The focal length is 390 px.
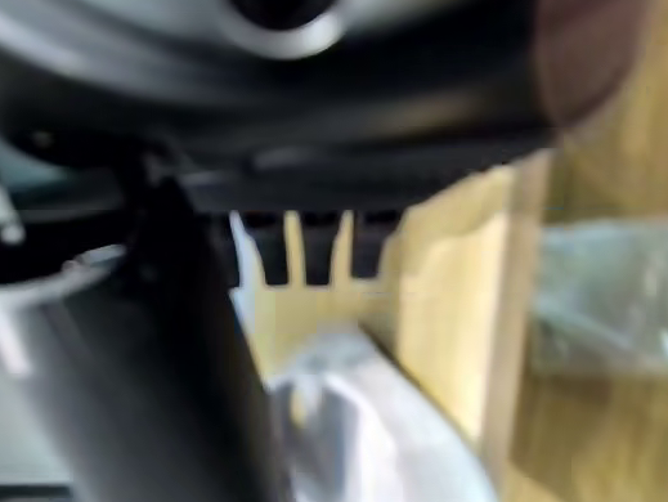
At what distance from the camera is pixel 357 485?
0.172 m

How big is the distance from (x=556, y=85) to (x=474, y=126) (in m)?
0.011

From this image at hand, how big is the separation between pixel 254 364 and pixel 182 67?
59 mm

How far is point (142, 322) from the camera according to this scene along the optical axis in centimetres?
6.0

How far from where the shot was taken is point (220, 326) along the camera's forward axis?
7.2 cm

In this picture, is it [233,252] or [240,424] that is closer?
[240,424]

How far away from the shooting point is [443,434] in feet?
0.513

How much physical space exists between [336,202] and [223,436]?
0.171 feet

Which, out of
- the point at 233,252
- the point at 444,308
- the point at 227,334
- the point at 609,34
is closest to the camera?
the point at 609,34

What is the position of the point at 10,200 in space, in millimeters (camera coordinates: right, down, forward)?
(-52, -8, 60)

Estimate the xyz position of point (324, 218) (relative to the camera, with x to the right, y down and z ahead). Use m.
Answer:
(-0.004, -0.012, 0.152)

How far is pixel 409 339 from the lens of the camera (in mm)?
194

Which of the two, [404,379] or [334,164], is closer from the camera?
[334,164]

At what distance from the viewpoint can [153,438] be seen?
2.62 inches

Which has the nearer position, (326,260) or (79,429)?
(79,429)

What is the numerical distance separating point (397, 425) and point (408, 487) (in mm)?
23

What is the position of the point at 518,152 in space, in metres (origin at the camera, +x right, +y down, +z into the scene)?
(0.029, -0.015, 0.064)

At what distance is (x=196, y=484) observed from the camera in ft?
0.242

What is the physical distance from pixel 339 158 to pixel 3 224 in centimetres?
6.2

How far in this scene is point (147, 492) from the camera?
2.79 inches

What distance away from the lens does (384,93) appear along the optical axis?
53 millimetres

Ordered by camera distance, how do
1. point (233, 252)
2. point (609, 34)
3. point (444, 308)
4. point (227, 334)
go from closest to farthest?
point (609, 34) < point (227, 334) < point (233, 252) < point (444, 308)

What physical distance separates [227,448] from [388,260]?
0.538 ft
